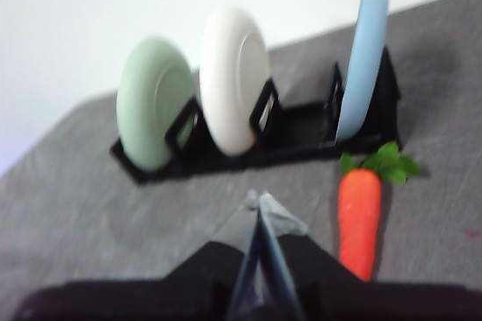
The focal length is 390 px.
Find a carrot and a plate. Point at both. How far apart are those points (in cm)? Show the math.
Carrot: pixel (360, 186), depth ~ 37.9 cm
Plate: pixel (157, 86), depth ~ 51.7 cm
Offset in the image plane ~ 25.7 cm
Depth offset = 51.7 - 37.9 = 13.8 cm
Distance = sqrt(offset in the image plane**2 + depth offset**2) = sqrt(25.7**2 + 13.8**2) = 29.2 cm
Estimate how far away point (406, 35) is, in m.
0.642
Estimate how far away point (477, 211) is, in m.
0.349
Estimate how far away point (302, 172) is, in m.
0.485
